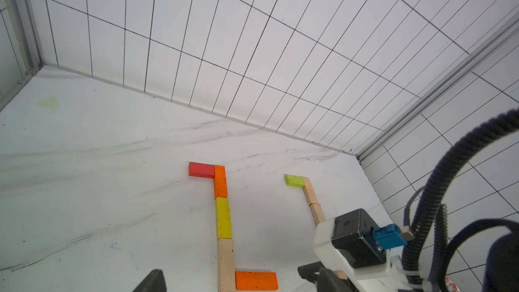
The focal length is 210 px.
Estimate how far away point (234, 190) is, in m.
0.51
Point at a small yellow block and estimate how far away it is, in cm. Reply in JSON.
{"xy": [223, 207], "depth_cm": 45.1}
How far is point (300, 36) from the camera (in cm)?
54.6
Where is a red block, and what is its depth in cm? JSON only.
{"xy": [200, 170], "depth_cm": 48.4}
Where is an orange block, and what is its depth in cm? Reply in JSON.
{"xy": [251, 281], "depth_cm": 38.7}
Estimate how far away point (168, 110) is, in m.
0.58
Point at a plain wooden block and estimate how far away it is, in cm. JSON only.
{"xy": [227, 278], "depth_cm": 37.0}
